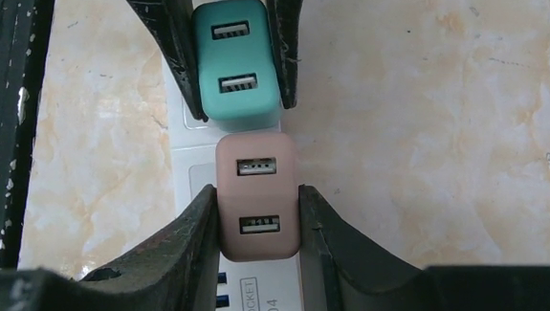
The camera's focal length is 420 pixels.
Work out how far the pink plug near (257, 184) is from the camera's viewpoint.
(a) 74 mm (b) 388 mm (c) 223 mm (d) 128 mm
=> d
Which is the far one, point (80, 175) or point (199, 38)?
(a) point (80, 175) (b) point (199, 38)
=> a
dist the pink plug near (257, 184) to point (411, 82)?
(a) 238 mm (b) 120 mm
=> b
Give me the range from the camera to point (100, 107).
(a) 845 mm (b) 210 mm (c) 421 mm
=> b
